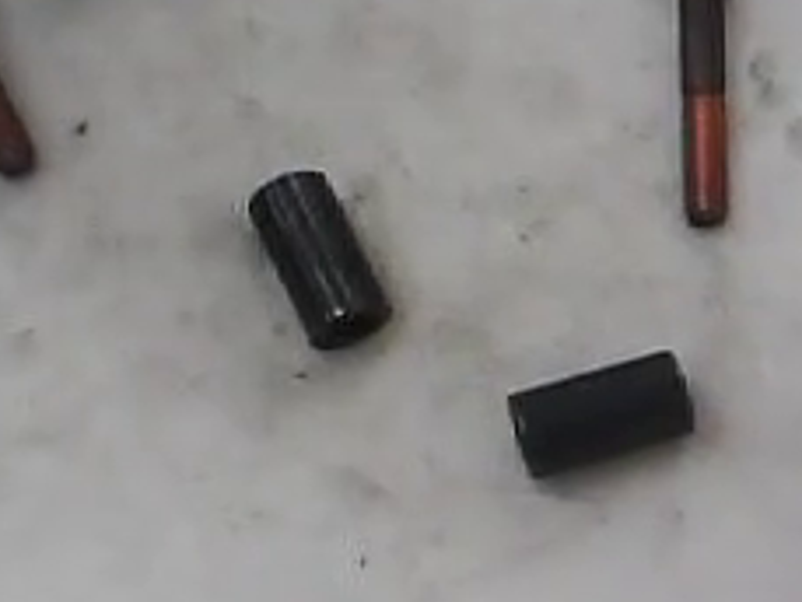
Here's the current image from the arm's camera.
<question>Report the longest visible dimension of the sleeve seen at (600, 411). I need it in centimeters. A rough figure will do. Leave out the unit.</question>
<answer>3</answer>
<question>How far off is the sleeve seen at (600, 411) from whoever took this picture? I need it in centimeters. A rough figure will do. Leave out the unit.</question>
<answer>34</answer>
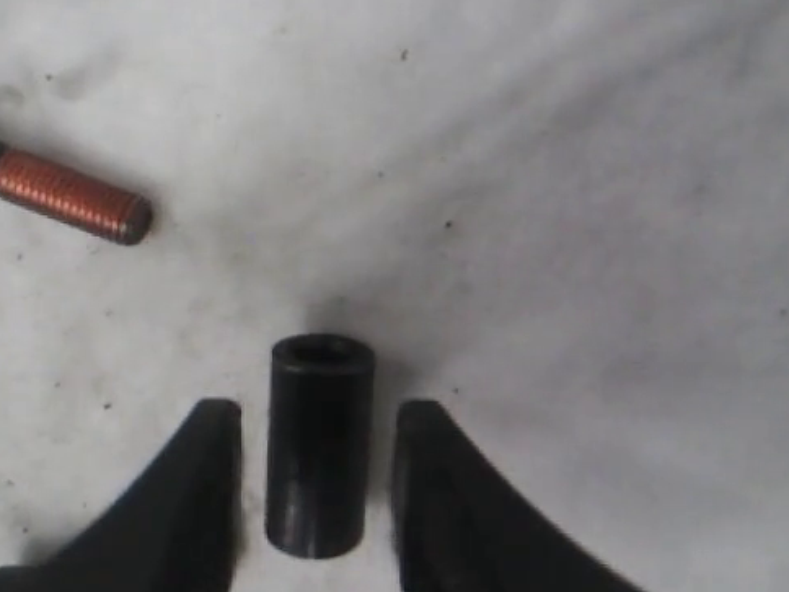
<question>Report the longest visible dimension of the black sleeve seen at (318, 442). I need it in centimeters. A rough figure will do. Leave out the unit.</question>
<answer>4</answer>
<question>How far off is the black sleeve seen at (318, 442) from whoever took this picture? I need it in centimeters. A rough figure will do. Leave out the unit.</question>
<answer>14</answer>
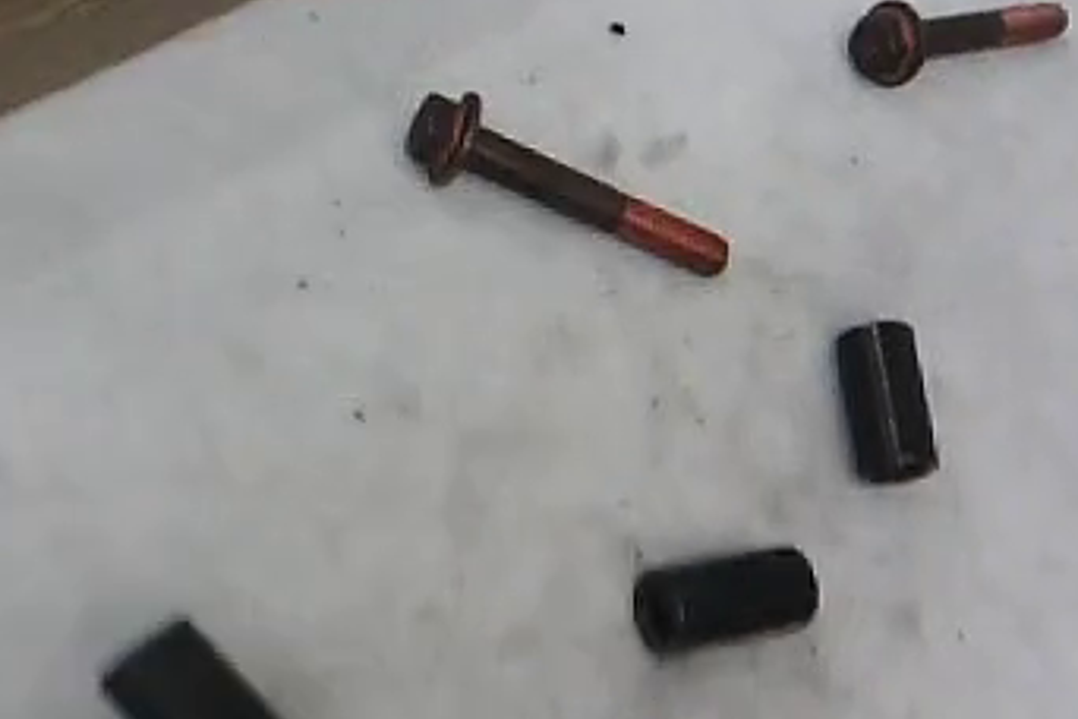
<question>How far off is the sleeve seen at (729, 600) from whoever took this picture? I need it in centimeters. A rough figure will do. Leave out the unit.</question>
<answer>30</answer>
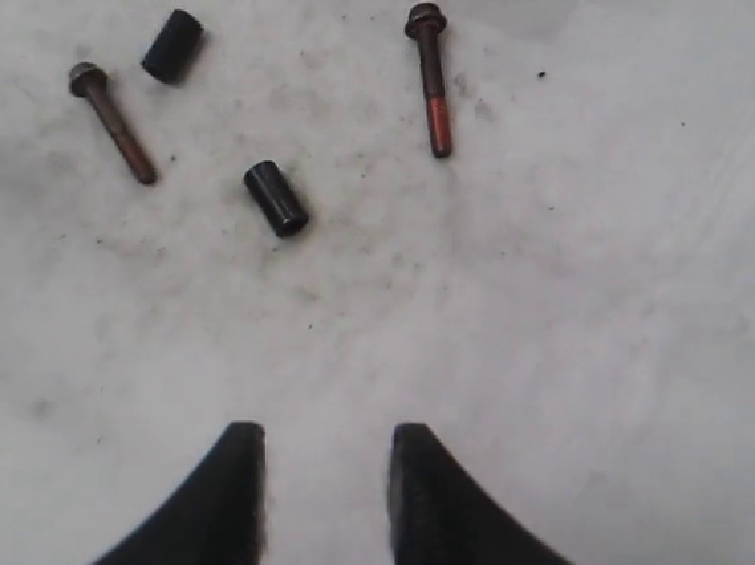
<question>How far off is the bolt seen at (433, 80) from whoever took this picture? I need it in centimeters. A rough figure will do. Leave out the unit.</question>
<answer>31</answer>
